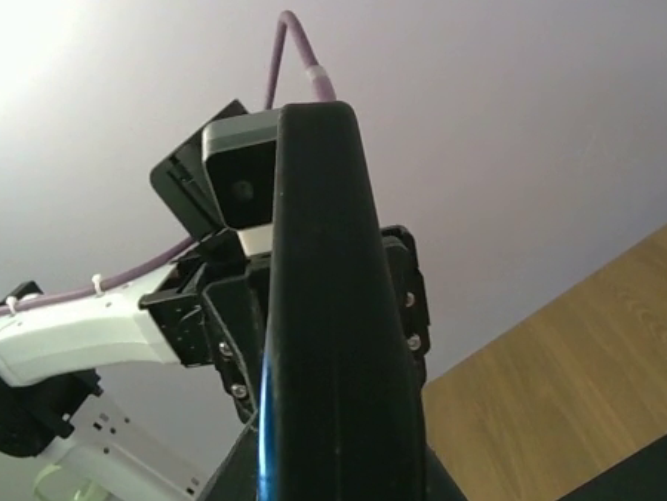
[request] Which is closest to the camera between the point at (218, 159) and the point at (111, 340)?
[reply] Going with the point at (218, 159).
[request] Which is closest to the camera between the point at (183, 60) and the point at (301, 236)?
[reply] Going with the point at (301, 236).
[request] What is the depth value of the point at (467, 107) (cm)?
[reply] 72.7 centimeters.
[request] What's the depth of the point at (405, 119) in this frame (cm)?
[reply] Looks like 73.1 centimeters.
